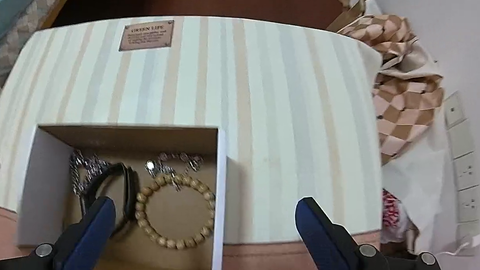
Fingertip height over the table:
10.0 centimeters
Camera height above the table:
23.3 centimeters
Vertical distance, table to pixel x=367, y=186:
0.0 centimeters
